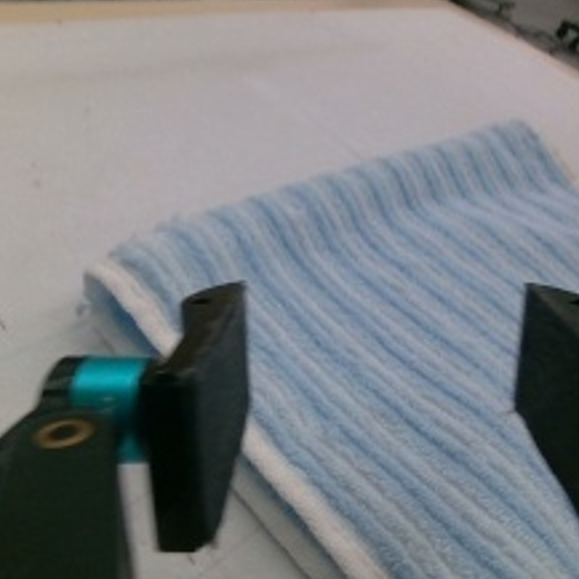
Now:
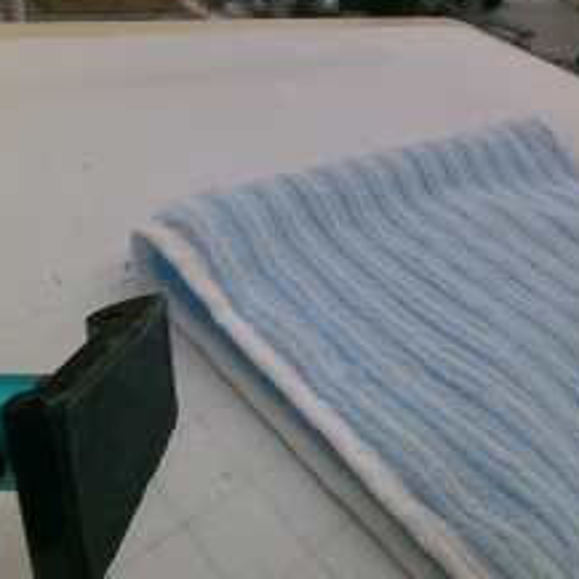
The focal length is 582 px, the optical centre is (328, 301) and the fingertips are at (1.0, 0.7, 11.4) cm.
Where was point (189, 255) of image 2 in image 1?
[147, 303]
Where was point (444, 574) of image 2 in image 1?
out of view
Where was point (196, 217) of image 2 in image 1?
[155, 255]
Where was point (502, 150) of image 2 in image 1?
[487, 158]
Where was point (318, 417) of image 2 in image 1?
[291, 490]
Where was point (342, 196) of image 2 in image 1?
[318, 218]
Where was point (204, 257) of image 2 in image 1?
[164, 303]
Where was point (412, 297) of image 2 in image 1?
[392, 335]
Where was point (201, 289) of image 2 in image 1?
[160, 342]
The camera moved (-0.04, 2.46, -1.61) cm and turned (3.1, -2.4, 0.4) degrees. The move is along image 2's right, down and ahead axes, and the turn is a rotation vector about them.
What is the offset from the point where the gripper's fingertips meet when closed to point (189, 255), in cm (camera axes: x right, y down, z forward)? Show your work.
Same point in image 1: (147, 303)
Lens distortion: small
Corrected for the turn = (147, 303) rotated by (-3.1, 2.4, -0.4) degrees = (173, 335)
Parallax in y = 335 − 255 = 80 px
Pixels from centre = 335 − 301 = 34 px
Depth = (focal length × move down − pixels from centre × move ahead) ÷ parallax = (582 × 2.46 − 34 × (-1.61)) ÷ 80 = (1431.72 − (-54.74)) ÷ 80 = 1486.46 ÷ 80 = 18.6 cm
Right of the camera = (x − centre x) × depth ÷ focal length = (189 − 328) × 18.6 ÷ 582 = -4.4 cm
Down from the camera = (y − centre y) × depth ÷ focal length = (255 − 301) × 18.6 ÷ 582 = -1.5 cm
From the fingertips = (right, down, depth) − fingertips = (-4.4, -1.5, 18.6) − (1.0, 0.7, 11.4) = (-5.4, -2.2, 7.2) cm
Would the fingertips close on that exact spot? no
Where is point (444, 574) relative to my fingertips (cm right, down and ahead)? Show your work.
Same point in image 1: out of view, so can't triangulate
Estimated depth ≈ 14.0 cm
Right of the camera = (x − centre x) × depth ÷ focal length = (444 − 328) × 14.0 ÷ 582 = 2.8 cm
Down from the camera = (y − centre y) × depth ÷ focal length = (574 − 301) × 14.0 ÷ 582 = 6.6 cm
From the fingertips = (right, down, depth) − fingertips = (2.8, 6.6, 14.0) − (1.0, 0.7, 11.4) = (1.8, 5.9, 2.6) cm
Would the fingertips close on that exact spot? no
